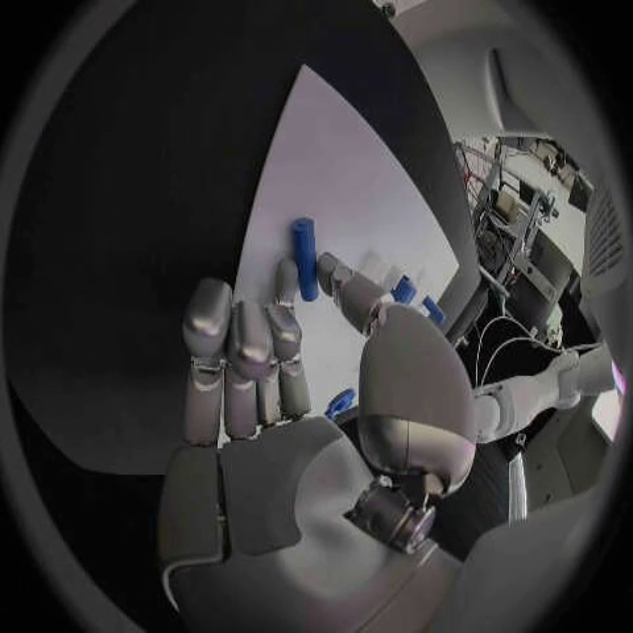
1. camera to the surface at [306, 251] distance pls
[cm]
Somewhere near 11.7 cm.
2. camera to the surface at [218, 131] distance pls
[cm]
Somewhere near 6.7 cm.
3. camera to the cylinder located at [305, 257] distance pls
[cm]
Somewhere near 12.1 cm.
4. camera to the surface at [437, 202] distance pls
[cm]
Somewhere near 16.2 cm.
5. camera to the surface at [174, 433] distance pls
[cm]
Somewhere near 19.0 cm.
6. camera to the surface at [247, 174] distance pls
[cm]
Somewhere near 8.7 cm.
